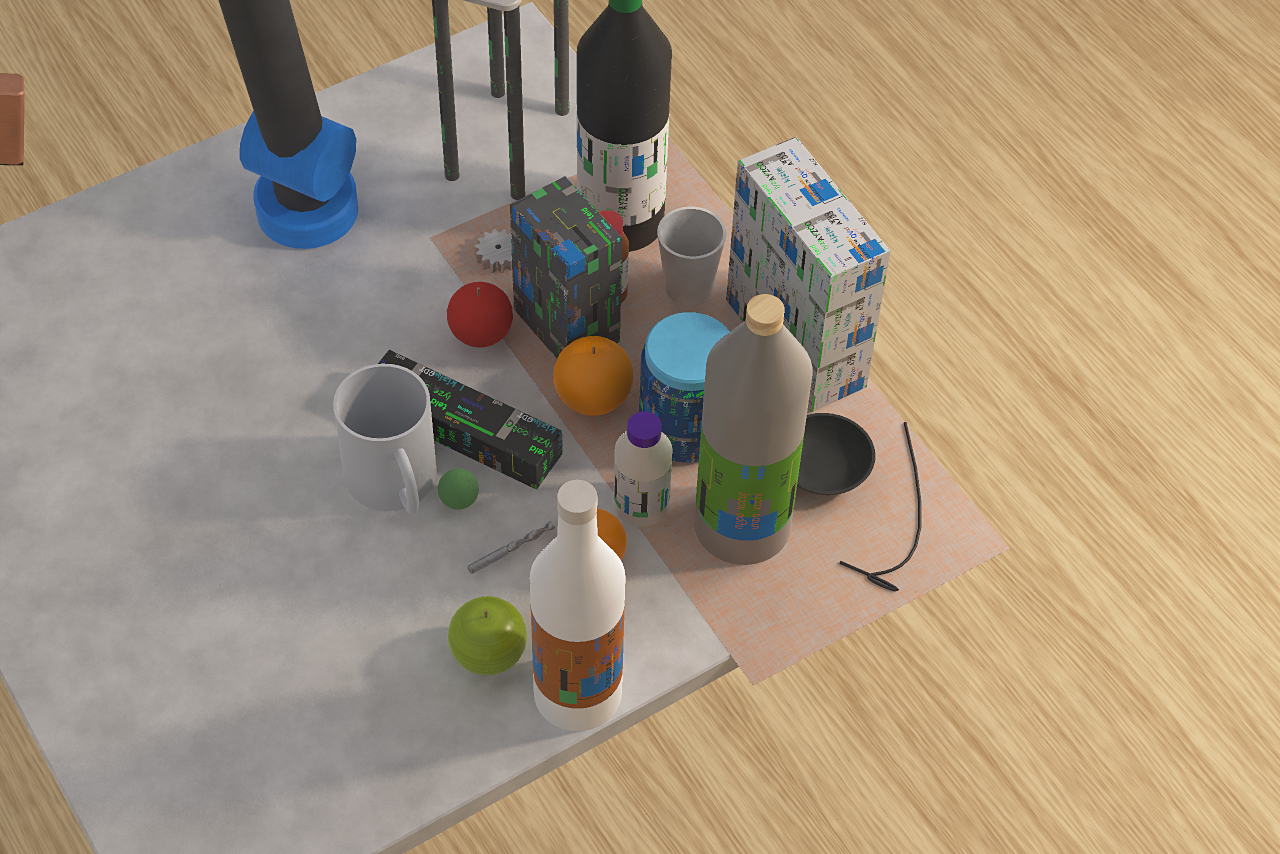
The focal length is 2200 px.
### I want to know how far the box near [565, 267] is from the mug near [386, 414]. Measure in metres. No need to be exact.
0.2 meters

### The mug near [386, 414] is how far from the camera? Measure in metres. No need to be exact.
2.0 meters

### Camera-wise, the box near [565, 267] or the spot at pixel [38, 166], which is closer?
the box near [565, 267]

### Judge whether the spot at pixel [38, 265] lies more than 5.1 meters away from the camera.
no

